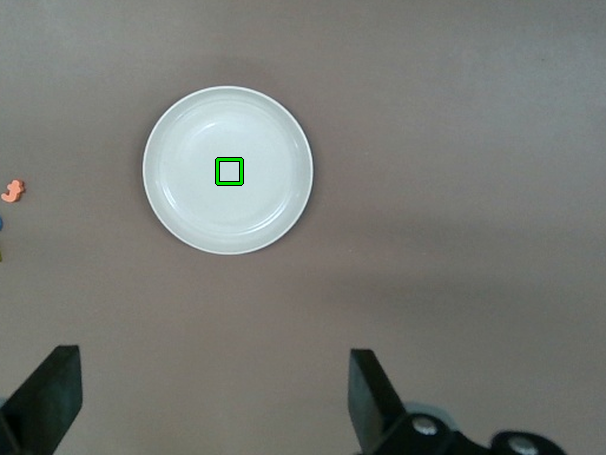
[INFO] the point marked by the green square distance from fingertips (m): 0.402
